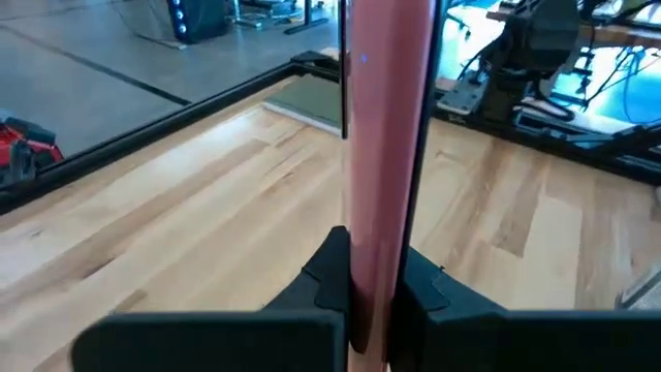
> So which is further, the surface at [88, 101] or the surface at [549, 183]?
surface at [88, 101]
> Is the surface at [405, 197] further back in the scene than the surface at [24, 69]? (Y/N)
N
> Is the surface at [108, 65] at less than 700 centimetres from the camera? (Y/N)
Y
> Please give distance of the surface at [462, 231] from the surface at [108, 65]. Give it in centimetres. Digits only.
342.7
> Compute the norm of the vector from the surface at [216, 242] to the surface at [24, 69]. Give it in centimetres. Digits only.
347.0
